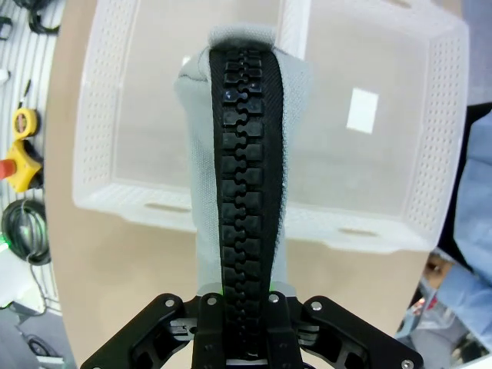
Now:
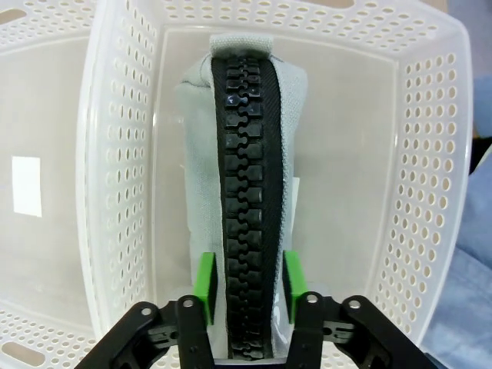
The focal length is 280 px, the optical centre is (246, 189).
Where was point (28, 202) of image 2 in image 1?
hidden
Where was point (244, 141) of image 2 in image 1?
moved
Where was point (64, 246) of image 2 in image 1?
hidden
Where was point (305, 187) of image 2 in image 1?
[379, 102]
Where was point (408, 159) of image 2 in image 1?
[434, 94]
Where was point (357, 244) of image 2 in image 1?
[406, 142]
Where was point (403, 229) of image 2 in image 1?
[433, 132]
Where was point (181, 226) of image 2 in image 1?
[310, 114]
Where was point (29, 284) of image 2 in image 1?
[172, 159]
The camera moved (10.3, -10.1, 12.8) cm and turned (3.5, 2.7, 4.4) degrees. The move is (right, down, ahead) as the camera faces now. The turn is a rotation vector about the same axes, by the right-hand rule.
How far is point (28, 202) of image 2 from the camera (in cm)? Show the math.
Match in image 1: hidden, so can't triangulate
Estimated depth ≈ 18.9 cm
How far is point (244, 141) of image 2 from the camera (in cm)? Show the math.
Match in image 1: it moved, so can't triangulate
Estimated depth ≈ 9.9 cm
